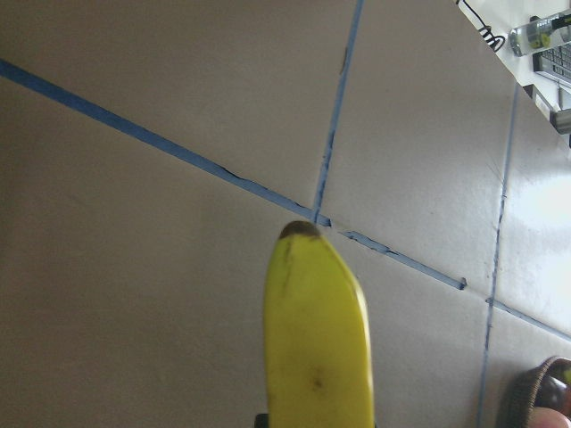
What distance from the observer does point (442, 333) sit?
56.0 centimetres

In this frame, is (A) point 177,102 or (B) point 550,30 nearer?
(A) point 177,102

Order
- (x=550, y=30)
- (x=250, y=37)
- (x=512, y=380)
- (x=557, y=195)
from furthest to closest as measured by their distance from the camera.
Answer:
(x=550, y=30) → (x=557, y=195) → (x=512, y=380) → (x=250, y=37)

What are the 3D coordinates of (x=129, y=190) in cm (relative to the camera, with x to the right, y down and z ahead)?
(-11.5, -1.9, 30.6)

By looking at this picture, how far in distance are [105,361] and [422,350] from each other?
39.1cm

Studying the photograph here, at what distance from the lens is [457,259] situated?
0.591 metres

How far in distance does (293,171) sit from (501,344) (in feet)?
1.634

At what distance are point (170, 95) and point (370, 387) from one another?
0.280 metres

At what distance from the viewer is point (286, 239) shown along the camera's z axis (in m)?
0.129

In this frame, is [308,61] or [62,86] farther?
[308,61]

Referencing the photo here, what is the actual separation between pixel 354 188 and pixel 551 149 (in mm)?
609

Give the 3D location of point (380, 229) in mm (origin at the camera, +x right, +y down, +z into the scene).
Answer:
(111, 16, 486)

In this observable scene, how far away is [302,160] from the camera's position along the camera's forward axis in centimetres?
41.3

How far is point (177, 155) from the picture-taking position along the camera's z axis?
1.082 feet

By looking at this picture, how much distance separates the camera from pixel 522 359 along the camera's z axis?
713 mm

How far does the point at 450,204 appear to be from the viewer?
0.584m

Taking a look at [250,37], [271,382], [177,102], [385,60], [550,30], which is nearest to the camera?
[271,382]

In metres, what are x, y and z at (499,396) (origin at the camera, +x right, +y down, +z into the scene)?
(0.338, 0.286, 0.656)

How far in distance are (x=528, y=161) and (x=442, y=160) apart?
29.6 cm

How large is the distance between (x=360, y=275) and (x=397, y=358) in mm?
120

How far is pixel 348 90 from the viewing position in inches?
18.08

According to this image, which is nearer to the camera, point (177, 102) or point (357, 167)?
point (177, 102)

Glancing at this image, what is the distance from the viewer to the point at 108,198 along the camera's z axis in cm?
29.6
